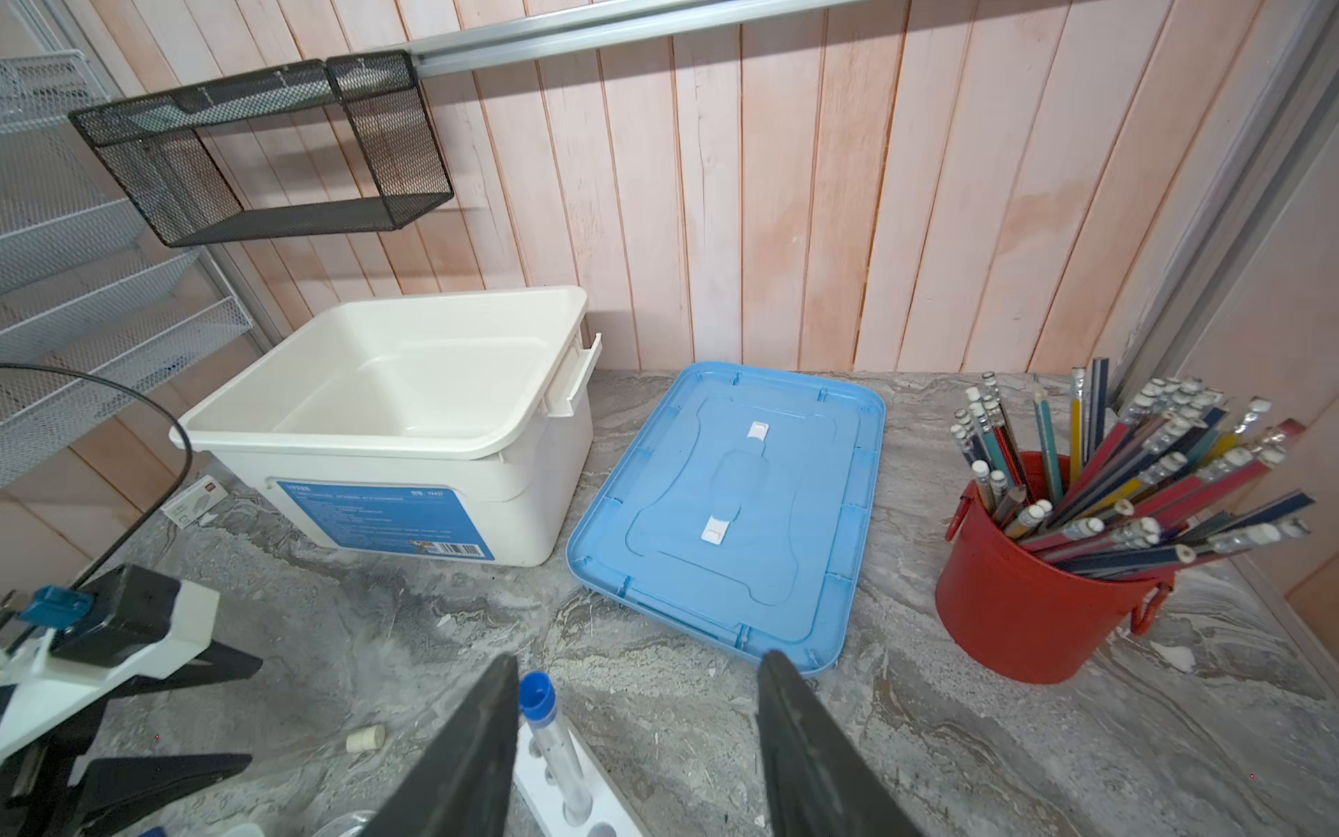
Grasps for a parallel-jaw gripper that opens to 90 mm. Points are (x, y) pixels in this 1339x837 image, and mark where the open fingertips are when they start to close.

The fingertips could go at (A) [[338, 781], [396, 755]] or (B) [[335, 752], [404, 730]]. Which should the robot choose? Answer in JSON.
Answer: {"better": "B", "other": "slips"}

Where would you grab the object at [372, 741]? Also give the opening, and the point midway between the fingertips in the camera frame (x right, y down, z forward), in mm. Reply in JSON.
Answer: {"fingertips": [[365, 771], [373, 716]], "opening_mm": 35, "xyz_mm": [-199, 233, 349]}

